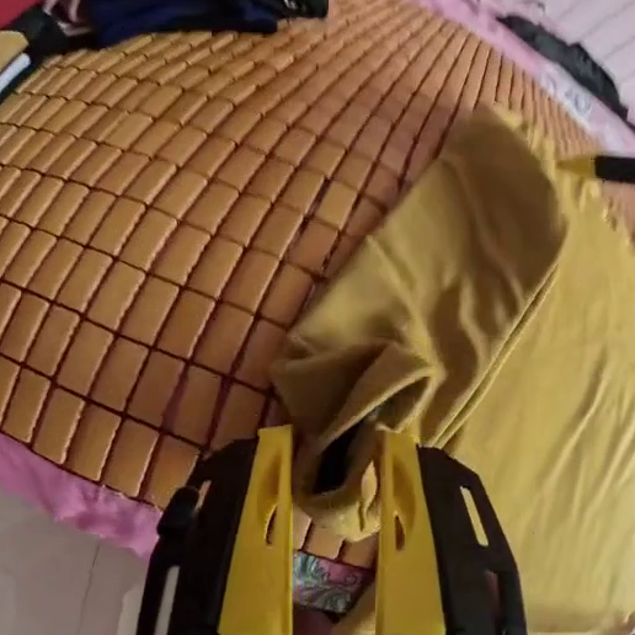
1. The point at (x=389, y=303) is how far from the camera? Measure in inches.
9.0 in
2. What's the spatial distance between the point at (x=389, y=303) and the point at (x=233, y=405)? Measure in inches.
4.7 in
3. Is the distance from the camera to the point at (x=123, y=512) smaller than the distance from the camera to the point at (x=507, y=289)? Answer yes or no.
yes
4. quick q: the point at (x=198, y=265) farther from cam than the point at (x=591, y=441)? Answer yes or no.
no
